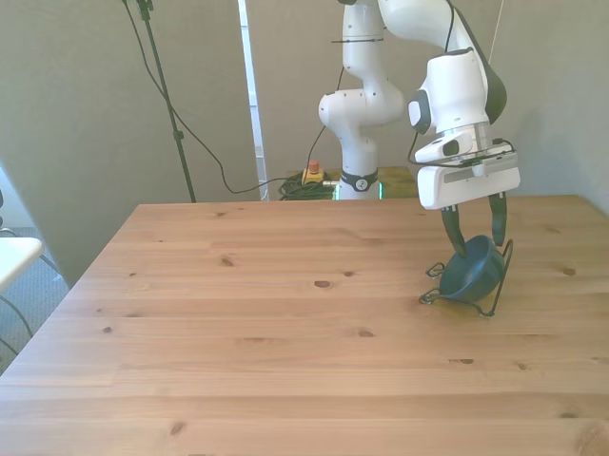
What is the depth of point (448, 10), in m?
0.726
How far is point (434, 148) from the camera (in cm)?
60.9
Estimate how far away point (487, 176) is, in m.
0.651
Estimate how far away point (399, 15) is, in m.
0.738
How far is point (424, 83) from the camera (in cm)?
68.0
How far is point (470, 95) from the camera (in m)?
0.603
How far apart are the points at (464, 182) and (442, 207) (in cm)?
5.5
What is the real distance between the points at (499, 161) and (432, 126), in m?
0.131
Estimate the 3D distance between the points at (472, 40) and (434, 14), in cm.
8.9
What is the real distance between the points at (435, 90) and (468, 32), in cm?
20.1
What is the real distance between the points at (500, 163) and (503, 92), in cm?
14.0
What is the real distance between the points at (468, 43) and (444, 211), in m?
0.345
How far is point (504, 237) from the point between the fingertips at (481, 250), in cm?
5.0
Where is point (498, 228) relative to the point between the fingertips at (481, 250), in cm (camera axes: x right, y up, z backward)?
3.3, 3.9, -0.3
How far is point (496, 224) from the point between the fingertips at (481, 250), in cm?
5.6
